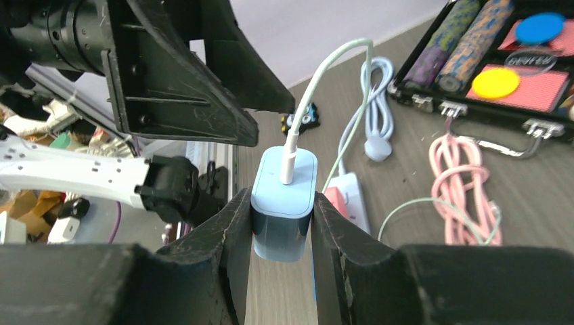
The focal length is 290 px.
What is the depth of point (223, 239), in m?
0.084
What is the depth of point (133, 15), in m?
0.160
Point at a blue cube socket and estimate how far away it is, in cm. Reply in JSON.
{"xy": [281, 202], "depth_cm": 12.5}
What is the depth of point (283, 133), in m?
0.538
